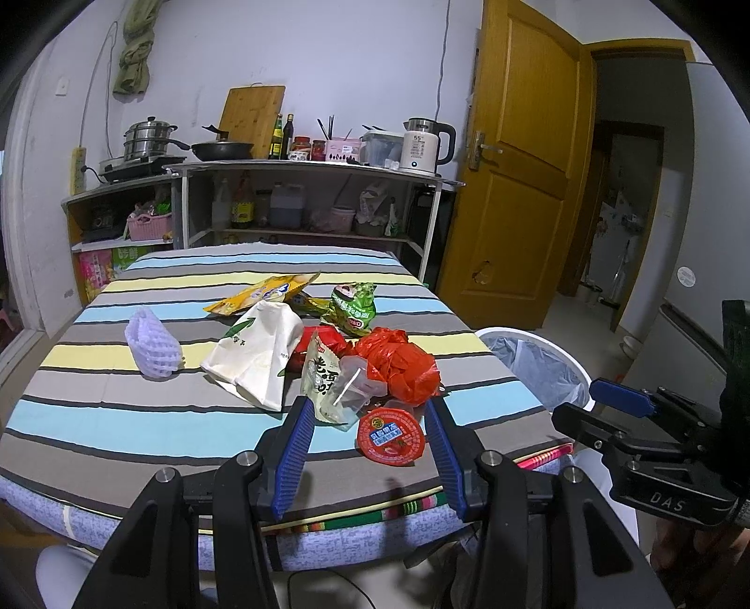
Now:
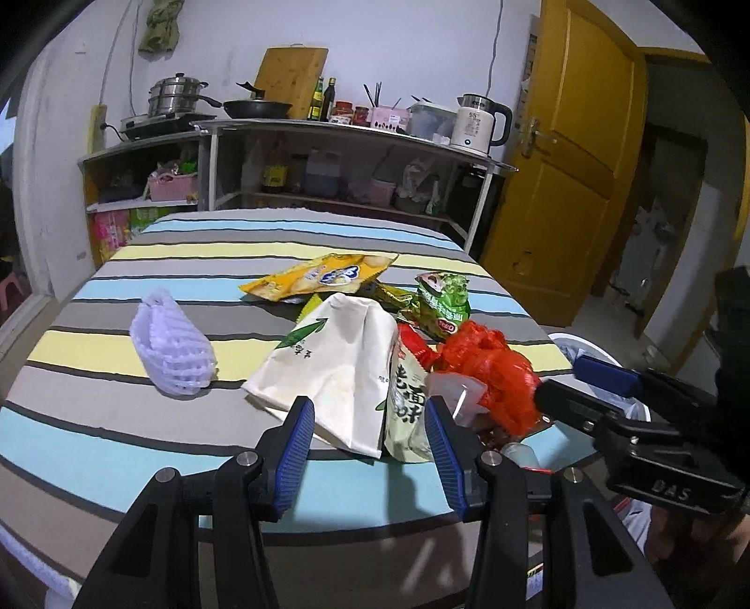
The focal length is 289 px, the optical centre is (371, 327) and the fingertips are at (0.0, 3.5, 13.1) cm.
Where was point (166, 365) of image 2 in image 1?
[148, 353]
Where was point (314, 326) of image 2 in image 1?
[246, 323]
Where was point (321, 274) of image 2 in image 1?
[263, 292]
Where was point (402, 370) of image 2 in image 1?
[322, 360]
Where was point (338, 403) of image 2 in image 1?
[258, 374]
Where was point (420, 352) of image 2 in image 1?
[332, 344]
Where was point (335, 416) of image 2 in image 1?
[256, 383]
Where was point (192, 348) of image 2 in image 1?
[166, 343]
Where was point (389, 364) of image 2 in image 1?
[294, 348]
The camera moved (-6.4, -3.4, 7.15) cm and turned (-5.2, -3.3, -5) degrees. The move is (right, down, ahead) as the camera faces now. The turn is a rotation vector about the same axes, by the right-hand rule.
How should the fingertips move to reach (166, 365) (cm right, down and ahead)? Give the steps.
In image 1: (148, 353)
Lens distortion: too large to triangulate
Estimated depth ~ 13.4 cm
Right of the camera ~ -11.8 cm
Down from the camera ~ 2.2 cm
From the fingertips = (right, down, depth) - fingertips = (-11.8, 2.2, 13.4) - (0.0, 3.5, 13.1) = (-11.8, -1.3, 0.3) cm
If I closed now, would that point be between the fingertips? no
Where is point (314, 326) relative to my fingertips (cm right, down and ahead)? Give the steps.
In image 1: (246, 323)
Lens distortion: too large to triangulate
Estimated depth ~ 17.4 cm
Right of the camera = (x - centre x) * depth / focal length = (314 - 371) * 17.4 / 289 = -3.4 cm
Down from the camera = (y - centre y) * depth / focal length = (326 - 327) * 17.4 / 289 = -0.1 cm
From the fingertips = (right, down, depth) - fingertips = (-3.4, -0.1, 17.4) - (0.0, 3.5, 13.1) = (-3.4, -3.6, 4.3) cm
If I closed now, would that point be between the fingertips? no
